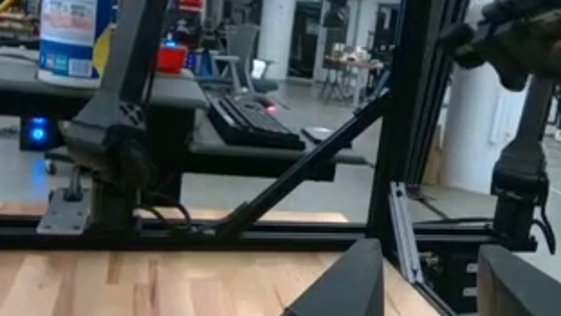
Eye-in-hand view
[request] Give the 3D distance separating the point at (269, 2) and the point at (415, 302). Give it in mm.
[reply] Approximately 4348 mm
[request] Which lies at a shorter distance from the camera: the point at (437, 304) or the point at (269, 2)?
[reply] The point at (437, 304)
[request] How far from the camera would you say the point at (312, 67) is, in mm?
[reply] Approximately 4796 mm
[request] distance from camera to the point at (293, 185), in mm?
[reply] Approximately 905 mm
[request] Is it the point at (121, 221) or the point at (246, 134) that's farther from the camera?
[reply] The point at (246, 134)
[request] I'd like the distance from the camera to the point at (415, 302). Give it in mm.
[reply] Approximately 710 mm
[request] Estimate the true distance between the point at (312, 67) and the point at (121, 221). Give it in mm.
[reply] Approximately 4101 mm
